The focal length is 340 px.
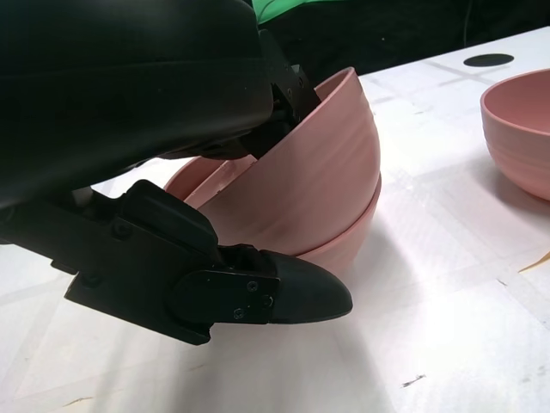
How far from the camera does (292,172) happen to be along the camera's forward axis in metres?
0.120

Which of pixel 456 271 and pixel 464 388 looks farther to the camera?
pixel 456 271

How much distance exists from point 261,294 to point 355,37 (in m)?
0.769

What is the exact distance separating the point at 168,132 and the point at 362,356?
5.30 inches

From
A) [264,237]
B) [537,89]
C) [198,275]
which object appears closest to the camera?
[198,275]

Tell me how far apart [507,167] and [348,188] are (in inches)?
4.94

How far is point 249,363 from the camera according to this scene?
163 mm

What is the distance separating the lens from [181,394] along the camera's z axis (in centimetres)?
15.4

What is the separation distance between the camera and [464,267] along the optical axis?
0.608 feet

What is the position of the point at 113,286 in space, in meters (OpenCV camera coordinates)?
(-0.041, 0.020, 0.083)

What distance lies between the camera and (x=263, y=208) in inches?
4.84

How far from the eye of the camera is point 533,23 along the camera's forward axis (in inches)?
30.40

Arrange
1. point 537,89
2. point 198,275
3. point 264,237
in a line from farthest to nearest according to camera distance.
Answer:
1. point 537,89
2. point 264,237
3. point 198,275

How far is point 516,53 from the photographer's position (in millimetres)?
466

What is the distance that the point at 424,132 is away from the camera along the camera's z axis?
32.8 cm

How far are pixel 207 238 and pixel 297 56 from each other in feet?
2.454

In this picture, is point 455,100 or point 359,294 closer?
point 359,294

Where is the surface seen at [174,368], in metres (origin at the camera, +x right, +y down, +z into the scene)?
(-0.052, 0.080, 0.168)

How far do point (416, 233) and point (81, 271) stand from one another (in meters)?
0.190

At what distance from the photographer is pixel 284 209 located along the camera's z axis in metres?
0.126

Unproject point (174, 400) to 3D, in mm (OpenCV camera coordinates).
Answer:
(-47, 87, 152)

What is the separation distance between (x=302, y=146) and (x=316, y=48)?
712mm

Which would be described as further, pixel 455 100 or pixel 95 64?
pixel 455 100
